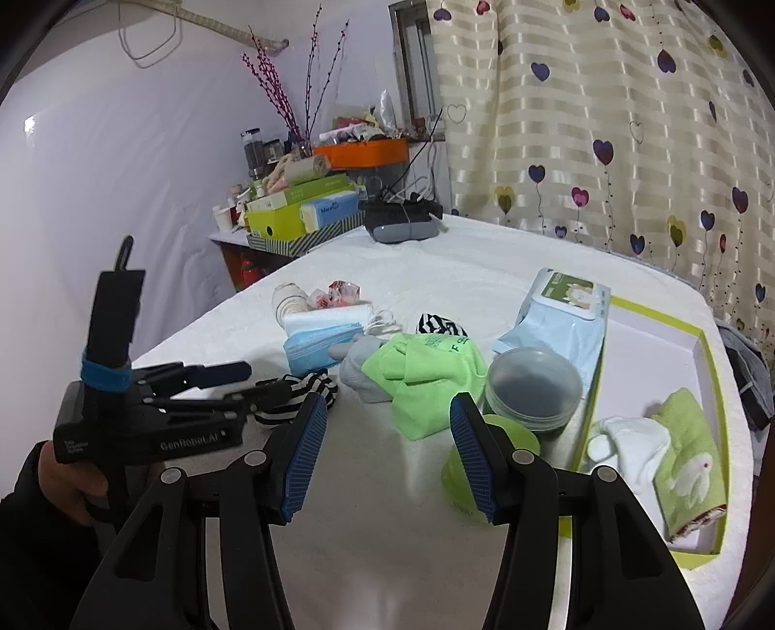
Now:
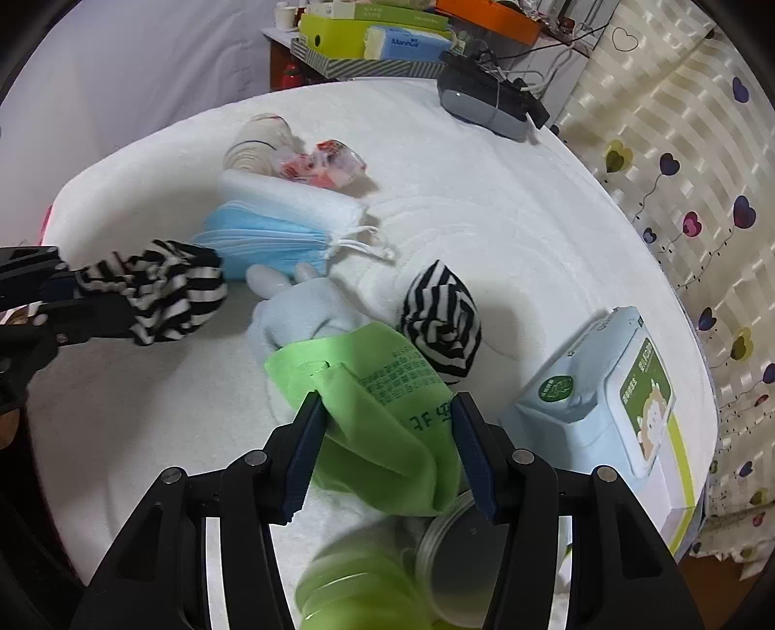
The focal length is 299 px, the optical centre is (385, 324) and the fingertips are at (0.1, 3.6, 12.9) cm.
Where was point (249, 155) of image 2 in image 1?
[292, 305]
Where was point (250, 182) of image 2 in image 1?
[304, 316]
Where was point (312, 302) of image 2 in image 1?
[370, 342]
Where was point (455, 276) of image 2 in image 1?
[436, 316]
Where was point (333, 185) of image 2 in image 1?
[349, 304]
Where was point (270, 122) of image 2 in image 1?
[290, 287]
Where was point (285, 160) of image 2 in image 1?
[318, 299]
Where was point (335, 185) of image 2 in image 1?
[349, 303]
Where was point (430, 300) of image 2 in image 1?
[428, 328]
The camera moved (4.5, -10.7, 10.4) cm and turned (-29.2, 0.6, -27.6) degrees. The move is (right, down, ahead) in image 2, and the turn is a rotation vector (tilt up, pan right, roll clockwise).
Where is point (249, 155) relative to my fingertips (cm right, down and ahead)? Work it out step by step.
Match in image 1: (292, 305)
Lens distortion: too large to triangulate
Depth ≈ 16.5 cm
Right of the camera ≈ -9.3 cm
Down from the camera ≈ -11.6 cm
From the fingertips = (right, down, depth) − fingertips = (-9.3, -11.6, 16.5) − (0.1, 3.6, 12.9) = (-9.4, -15.2, 3.6) cm
Would the fingertips close on that exact spot? no
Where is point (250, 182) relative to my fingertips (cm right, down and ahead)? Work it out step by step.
Match in image 1: (304, 316)
Lens distortion: too large to triangulate
Depth ≈ 15.9 cm
Right of the camera ≈ -8.5 cm
Down from the camera ≈ -8.9 cm
From the fingertips = (right, down, depth) − fingertips = (-8.5, -8.9, 15.9) − (0.1, 3.6, 12.9) = (-8.6, -12.5, 3.0) cm
Would the fingertips close on that exact spot? no
